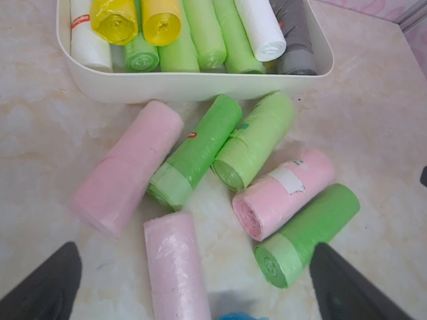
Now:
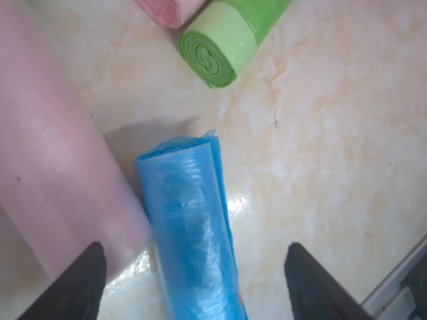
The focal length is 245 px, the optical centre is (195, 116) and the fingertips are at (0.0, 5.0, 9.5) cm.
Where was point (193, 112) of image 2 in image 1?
[254, 296]
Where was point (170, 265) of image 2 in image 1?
out of view
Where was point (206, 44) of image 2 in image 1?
[272, 259]
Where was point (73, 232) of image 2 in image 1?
out of view
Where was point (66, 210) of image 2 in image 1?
out of view
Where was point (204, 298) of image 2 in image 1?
out of view
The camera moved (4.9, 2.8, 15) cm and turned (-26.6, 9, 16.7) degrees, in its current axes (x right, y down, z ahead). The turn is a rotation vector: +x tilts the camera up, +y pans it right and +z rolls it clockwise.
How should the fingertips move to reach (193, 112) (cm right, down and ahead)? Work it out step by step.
Match in image 1: (254, 296)
Lens distortion: small
With the camera's turn undone = (254, 296) rotated by (26.6, -9, -16.7) degrees = (232, 143)
Shift in x = 232 - 193 = 39 px
Pixels from centre = 232 - 195 = 37 px
Depth = (focal length * move right - pixels from centre * move ahead) / shift = (245 * 4.9 - 37 * 15) / 39 = (1200.5 - 555) / 39 = 645.5 / 39 = 16.6 cm
Right of the camera = (x - centre x) * depth / focal length = (193 - 195) * 16.6 / 245 = -0.1 cm
Down from the camera = (y - centre y) * depth / focal length = (112 - 116) * 16.6 / 245 = -0.3 cm
Offset = (right, down, depth) - fingertips = (-0.1, -0.3, 16.6) - (0.0, 5.0, 9.5) = (-0.1, -5.3, 7.1) cm
Between the fingers? no
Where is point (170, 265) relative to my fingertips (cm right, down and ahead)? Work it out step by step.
Match in image 1: out of view, so can't triangulate
Depth ≈ 12.1 cm
Right of the camera ≈ -1.2 cm
Down from the camera ≈ 6.9 cm
Offset = (right, down, depth) - fingertips = (-1.2, 6.9, 12.1) - (0.0, 5.0, 9.5) = (-1.2, 1.9, 2.6) cm
Between the fingers? no
